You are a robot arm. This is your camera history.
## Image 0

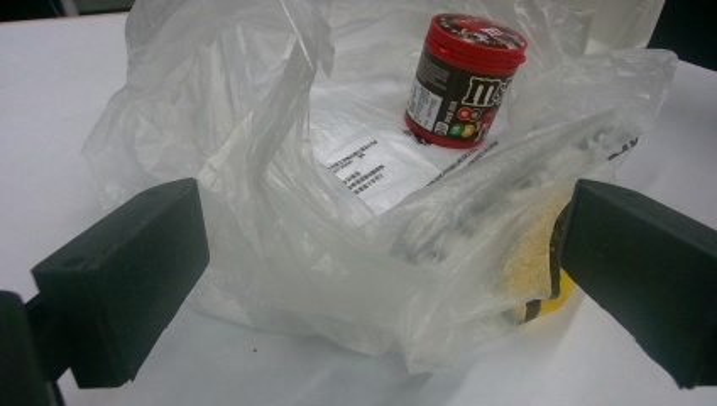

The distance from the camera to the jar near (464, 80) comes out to 23.2 centimeters.
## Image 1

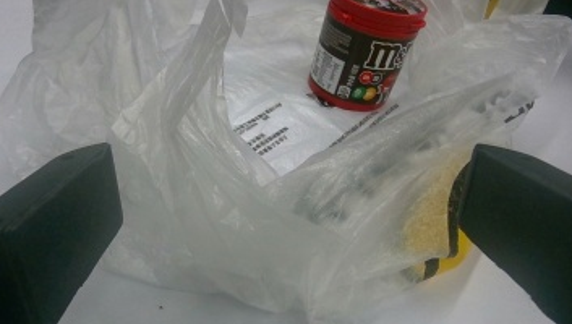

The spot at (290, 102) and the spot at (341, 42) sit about 5.4 centimeters from each other.
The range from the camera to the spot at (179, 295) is 14.3 centimeters.
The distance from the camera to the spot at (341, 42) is 23.9 centimeters.
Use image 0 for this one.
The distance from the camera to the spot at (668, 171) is 30.1 centimeters.
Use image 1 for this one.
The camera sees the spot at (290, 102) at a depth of 26.1 centimeters.
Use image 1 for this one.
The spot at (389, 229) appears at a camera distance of 15.8 centimeters.
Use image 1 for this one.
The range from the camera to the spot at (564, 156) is 28.6 centimeters.
